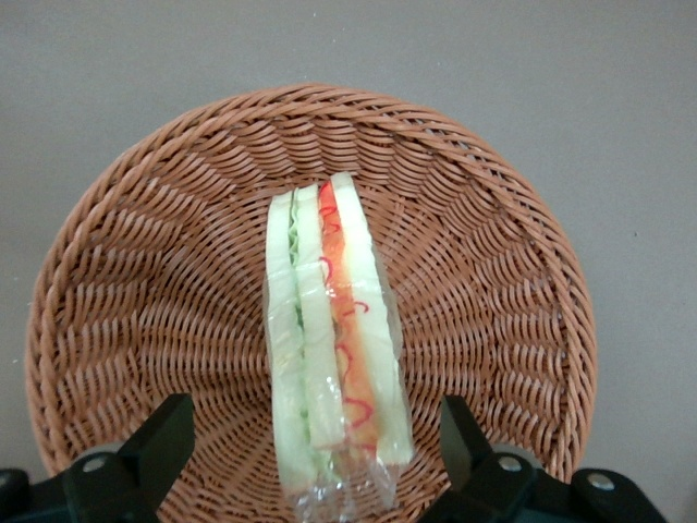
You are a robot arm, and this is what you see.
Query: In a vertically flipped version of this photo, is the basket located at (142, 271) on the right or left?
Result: left
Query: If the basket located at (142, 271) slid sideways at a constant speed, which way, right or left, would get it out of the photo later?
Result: right
